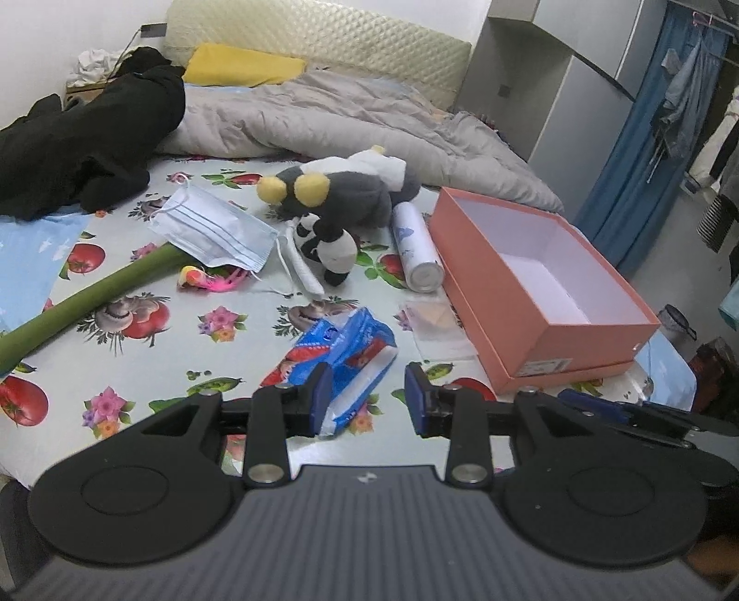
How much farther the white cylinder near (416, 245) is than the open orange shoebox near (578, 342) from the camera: 16.5 centimeters.
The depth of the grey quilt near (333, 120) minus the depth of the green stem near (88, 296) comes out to 46.6 centimeters.
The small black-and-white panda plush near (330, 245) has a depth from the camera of 44.3 centimeters.
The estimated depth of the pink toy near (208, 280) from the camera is 41.5 centimeters.
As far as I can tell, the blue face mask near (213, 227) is 43.6 centimeters from the camera.
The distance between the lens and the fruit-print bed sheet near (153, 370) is 30.2 centimeters.
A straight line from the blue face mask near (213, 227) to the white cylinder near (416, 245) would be 30.3 centimeters long.
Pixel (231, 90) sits 127.4 centimeters from the camera.
